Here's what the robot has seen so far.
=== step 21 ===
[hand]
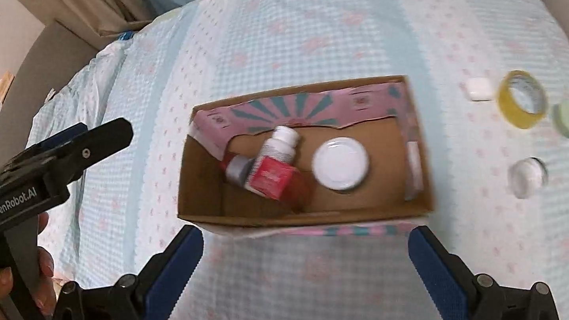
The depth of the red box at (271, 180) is 272 millimeters.
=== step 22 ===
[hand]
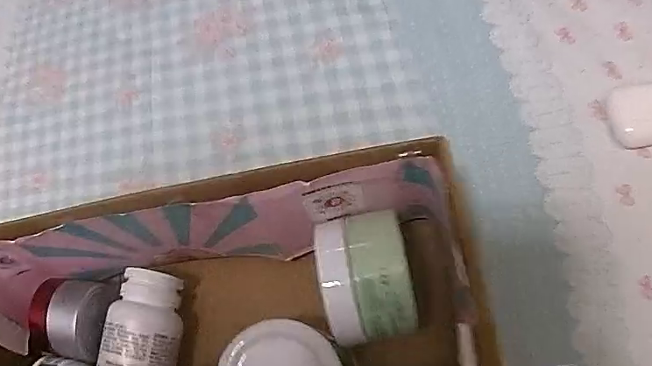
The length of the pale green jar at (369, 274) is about 66 millimeters.
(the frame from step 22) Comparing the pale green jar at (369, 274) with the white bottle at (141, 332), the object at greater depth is the white bottle.
